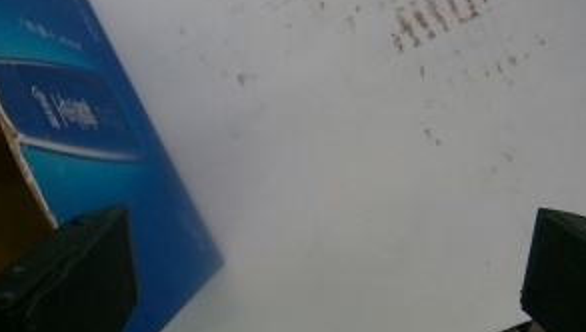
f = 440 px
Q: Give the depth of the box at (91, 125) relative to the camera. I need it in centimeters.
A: Approximately 24.7 centimeters
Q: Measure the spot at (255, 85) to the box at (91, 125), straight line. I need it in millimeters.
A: Approximately 127 millimeters
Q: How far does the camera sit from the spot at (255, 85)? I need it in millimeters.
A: Approximately 332 millimeters
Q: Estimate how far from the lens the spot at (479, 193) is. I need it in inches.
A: Approximately 12.7 inches
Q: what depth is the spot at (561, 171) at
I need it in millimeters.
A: Approximately 316 millimeters
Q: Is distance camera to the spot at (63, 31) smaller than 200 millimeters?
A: No
